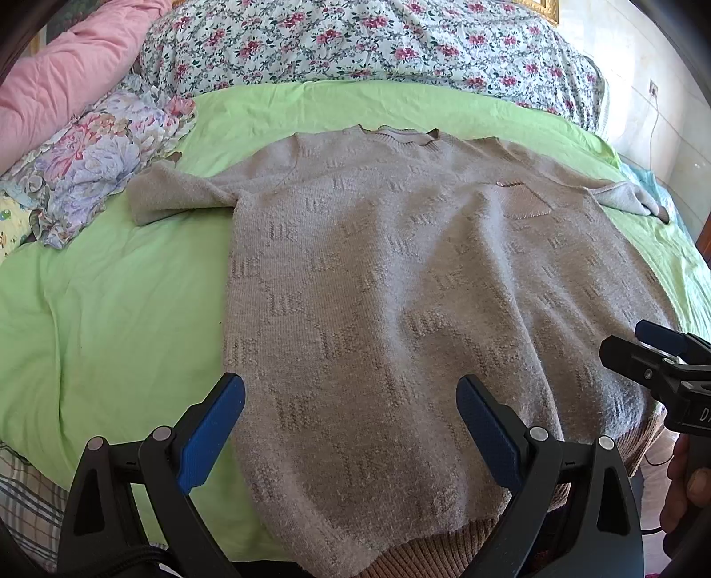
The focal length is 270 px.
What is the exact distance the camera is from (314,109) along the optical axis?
0.46m

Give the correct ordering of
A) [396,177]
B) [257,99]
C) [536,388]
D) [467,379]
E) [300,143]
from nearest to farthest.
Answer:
1. [467,379]
2. [536,388]
3. [396,177]
4. [300,143]
5. [257,99]

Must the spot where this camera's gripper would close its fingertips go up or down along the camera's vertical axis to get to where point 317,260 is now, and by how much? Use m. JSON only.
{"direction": "up", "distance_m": 0.063}

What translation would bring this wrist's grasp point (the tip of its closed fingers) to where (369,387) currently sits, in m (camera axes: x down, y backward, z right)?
(0.014, -0.012, 0.010)

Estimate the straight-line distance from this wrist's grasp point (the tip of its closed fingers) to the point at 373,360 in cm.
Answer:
2.2

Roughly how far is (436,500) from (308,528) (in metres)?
0.06

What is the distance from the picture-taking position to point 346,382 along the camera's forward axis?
146 millimetres

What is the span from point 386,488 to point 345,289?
0.414 feet

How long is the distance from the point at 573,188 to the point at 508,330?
1.075 feet

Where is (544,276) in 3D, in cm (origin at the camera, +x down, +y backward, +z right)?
(-2.0, -20.4, 17.7)

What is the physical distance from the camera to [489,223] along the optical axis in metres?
0.24

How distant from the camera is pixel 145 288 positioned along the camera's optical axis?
0.20 meters

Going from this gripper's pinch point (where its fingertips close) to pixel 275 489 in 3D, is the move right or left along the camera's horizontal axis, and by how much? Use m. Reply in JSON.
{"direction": "left", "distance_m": 0.037}

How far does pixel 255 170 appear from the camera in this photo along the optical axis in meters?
0.32

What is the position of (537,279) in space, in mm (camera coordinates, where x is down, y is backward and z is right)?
(-17, -202, 166)

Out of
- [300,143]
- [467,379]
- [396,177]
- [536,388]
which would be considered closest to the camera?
[467,379]

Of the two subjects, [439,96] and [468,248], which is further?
[439,96]

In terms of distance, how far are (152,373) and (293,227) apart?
0.541 feet

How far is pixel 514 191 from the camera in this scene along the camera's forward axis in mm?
300

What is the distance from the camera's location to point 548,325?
166 mm

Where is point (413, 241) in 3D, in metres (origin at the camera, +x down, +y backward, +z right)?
(-0.047, -0.219, 0.052)

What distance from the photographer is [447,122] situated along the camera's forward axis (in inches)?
18.38

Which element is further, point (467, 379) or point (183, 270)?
point (183, 270)

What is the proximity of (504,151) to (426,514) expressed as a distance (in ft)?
1.66

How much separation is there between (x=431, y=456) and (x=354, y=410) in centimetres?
4.8

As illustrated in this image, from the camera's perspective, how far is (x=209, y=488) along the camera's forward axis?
4.59 inches

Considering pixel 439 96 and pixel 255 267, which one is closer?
pixel 255 267
